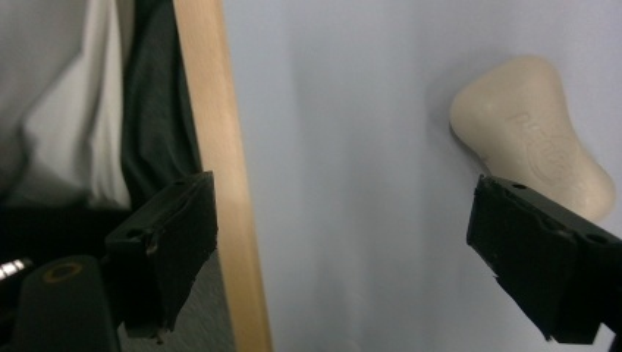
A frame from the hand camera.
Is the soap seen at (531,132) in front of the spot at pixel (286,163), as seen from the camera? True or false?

true

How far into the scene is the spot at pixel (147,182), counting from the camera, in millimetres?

Depth: 264 mm.

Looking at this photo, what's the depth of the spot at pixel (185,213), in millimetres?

68 mm.

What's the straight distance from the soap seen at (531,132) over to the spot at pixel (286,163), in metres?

~0.121 m

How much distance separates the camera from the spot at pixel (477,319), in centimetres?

Around 19.8 cm.

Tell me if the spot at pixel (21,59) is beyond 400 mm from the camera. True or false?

false

